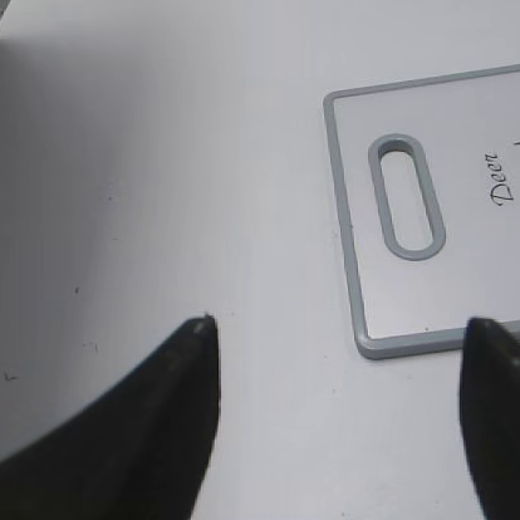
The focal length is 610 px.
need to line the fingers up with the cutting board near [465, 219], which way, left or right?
right
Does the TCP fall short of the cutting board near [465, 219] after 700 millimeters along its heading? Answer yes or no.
no
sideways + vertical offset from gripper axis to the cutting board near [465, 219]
right by 86 millimeters, down by 80 millimeters
